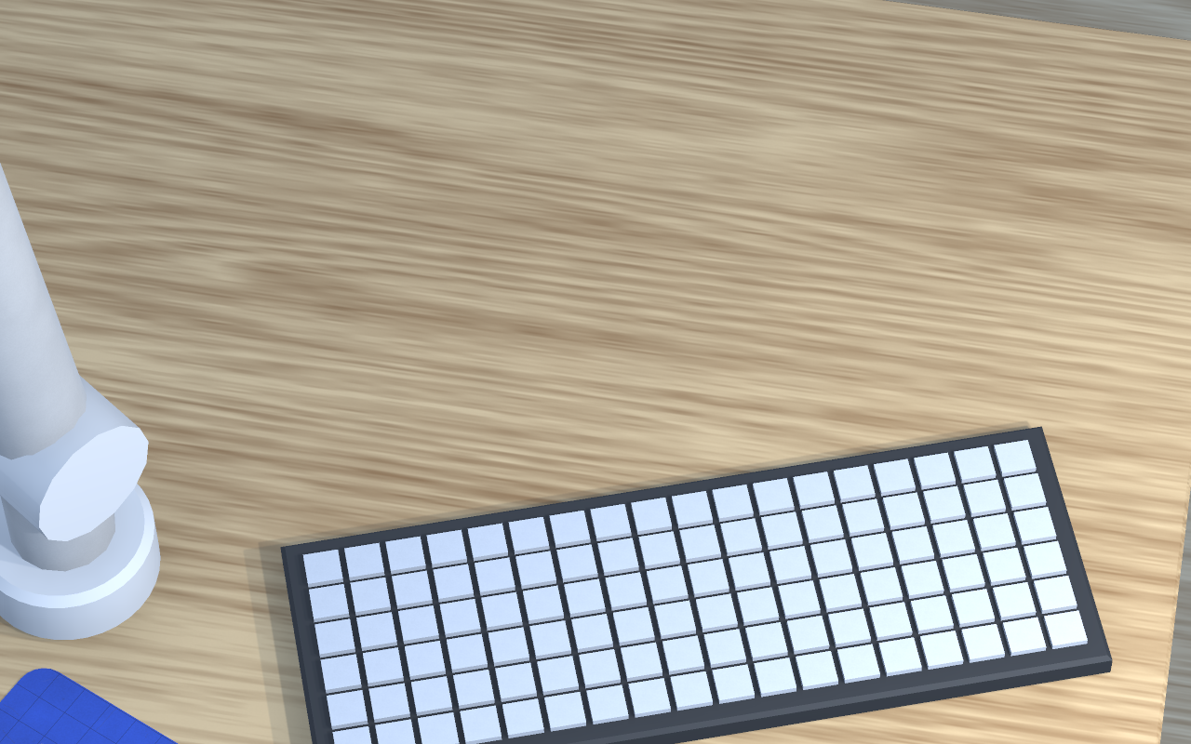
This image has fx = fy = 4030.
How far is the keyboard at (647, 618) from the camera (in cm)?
182.8
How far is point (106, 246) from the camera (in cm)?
196.1
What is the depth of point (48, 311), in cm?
167.5
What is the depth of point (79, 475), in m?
1.740
